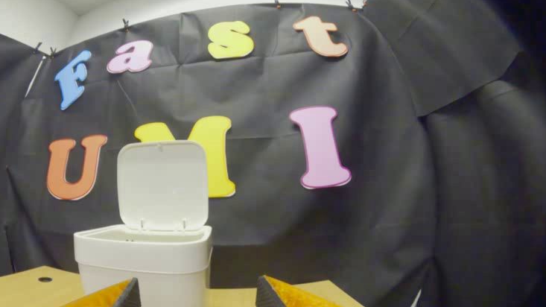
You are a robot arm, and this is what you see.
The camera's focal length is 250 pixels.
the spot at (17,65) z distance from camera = 64.4 centimetres.
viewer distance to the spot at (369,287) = 68.5 centimetres.
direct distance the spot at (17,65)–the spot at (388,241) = 201.8 centimetres.
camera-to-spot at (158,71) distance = 85.0 centimetres.
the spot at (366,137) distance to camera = 77.8 centimetres.
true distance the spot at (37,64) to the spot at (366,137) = 174.2 centimetres.
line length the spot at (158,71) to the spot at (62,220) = 81.0 centimetres.
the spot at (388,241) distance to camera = 71.5 centimetres.
